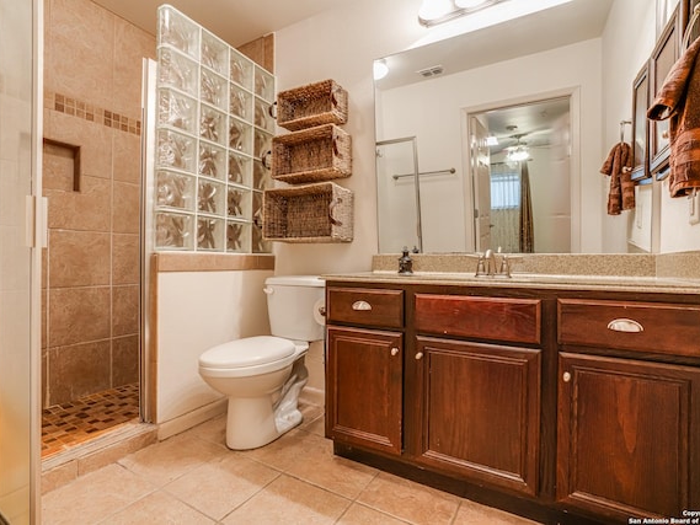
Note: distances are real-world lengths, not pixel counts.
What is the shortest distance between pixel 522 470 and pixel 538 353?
0.39 meters

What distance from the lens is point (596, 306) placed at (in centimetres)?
113

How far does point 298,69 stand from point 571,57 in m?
1.55

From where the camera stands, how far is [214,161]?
2072 millimetres

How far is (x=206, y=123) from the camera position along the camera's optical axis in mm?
1995

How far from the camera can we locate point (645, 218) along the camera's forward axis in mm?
1423

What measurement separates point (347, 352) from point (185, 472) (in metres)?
0.84

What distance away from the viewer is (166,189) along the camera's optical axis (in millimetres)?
1801

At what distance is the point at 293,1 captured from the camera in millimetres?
2183

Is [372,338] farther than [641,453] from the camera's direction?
Yes

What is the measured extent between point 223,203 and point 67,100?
1105mm

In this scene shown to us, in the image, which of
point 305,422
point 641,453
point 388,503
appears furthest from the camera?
point 305,422

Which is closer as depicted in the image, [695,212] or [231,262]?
[695,212]

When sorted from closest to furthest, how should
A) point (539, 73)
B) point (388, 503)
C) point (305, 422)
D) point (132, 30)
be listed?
point (388, 503) → point (539, 73) → point (305, 422) → point (132, 30)

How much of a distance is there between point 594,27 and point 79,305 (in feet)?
9.95

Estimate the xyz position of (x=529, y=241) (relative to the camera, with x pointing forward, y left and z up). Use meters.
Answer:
(1.70, -0.82, 0.10)

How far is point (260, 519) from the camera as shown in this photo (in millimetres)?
1252

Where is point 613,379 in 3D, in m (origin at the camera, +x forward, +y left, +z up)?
(1.09, -0.77, -0.34)

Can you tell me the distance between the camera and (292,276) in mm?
2323

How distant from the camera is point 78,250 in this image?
2.19 meters

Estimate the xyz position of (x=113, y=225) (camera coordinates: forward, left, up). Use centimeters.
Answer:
(236, 154, 24)

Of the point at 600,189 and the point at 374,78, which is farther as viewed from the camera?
the point at 374,78

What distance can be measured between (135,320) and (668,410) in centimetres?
277
